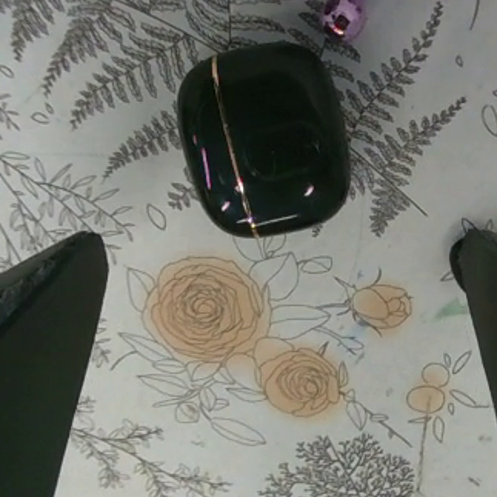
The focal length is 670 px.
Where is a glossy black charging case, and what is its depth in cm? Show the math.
Location: (263, 140)
Edge pixels: (246, 48), (282, 231)
Apparent size = sqrt((282 - 246)^2 + (231 - 48)^2) = 187 px
Physical size ≈ 5.1 cm
Depth = focal length * physical size / apparent size = 670 * 5.1 / 187 = 18.3 cm
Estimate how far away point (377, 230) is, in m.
0.207
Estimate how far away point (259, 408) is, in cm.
22.9
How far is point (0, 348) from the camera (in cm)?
9.7
